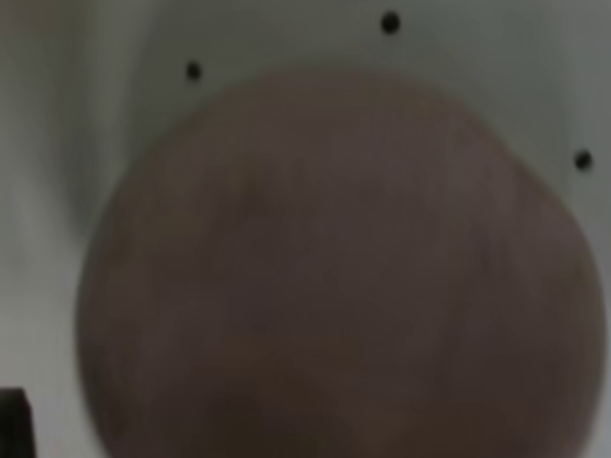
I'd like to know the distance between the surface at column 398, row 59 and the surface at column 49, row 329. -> 7.0 centimeters
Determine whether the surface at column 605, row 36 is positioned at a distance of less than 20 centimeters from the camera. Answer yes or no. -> yes
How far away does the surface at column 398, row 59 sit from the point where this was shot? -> 14.0 centimeters
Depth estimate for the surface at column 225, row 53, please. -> 14.2 centimeters
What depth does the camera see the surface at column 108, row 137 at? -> 14.7 centimeters
